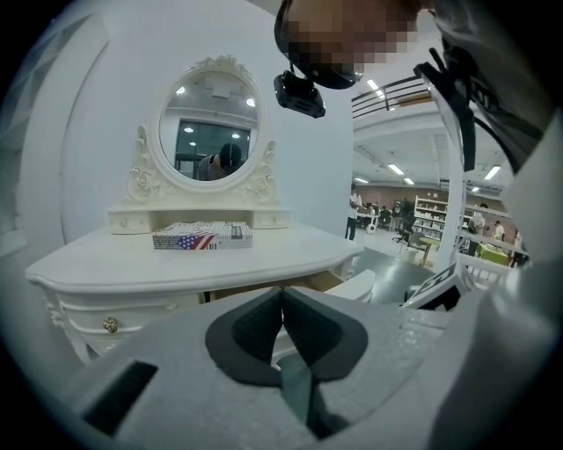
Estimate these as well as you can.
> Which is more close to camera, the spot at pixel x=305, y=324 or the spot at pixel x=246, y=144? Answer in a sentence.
Comparing the spot at pixel x=305, y=324 and the spot at pixel x=246, y=144, the smaller distance from the camera belongs to the spot at pixel x=305, y=324.
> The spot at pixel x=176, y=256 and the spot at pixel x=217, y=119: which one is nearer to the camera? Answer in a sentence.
The nearer to the camera, of the spot at pixel x=176, y=256 and the spot at pixel x=217, y=119, is the spot at pixel x=176, y=256.
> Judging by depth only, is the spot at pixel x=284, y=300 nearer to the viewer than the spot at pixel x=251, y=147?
Yes
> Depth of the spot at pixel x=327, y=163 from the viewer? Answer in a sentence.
The image puts the spot at pixel x=327, y=163 at a depth of 82.4 cm.
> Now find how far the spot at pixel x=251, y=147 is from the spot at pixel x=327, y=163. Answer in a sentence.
The Euclidean distance from the spot at pixel x=327, y=163 to the spot at pixel x=251, y=147 measures 51.4 cm.
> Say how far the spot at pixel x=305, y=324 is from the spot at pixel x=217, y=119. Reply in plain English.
Straight-line distance, the spot at pixel x=305, y=324 to the spot at pixel x=217, y=119: 76.5 cm.
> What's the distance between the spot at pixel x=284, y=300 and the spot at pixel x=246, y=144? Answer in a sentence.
Measured in 3D, the distance from the spot at pixel x=284, y=300 to the spot at pixel x=246, y=144 is 68.0 cm.
